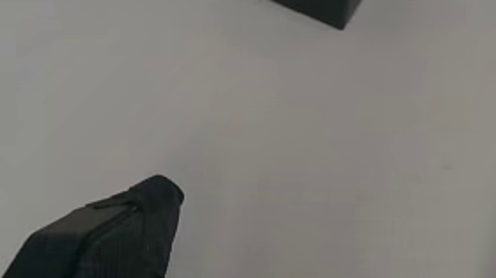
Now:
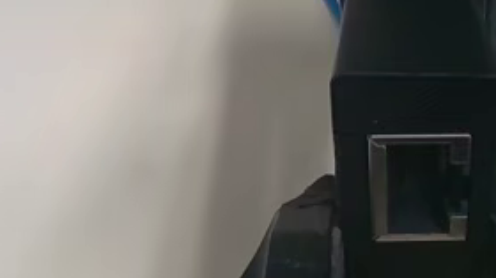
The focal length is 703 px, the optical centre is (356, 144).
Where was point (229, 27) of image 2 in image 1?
out of view
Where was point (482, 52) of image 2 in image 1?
on the gripper
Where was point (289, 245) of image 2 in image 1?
on the gripper
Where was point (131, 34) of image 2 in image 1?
out of view
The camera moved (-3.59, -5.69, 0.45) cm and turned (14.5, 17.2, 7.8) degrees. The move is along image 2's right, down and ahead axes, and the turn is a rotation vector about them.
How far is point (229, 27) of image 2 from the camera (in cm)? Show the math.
In image 1: out of view, so can't triangulate
Estimated depth ≈ 31.8 cm
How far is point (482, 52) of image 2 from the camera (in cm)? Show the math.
In image 1: it moves with the camera, so can't triangulate
Estimated depth ≈ 8.4 cm
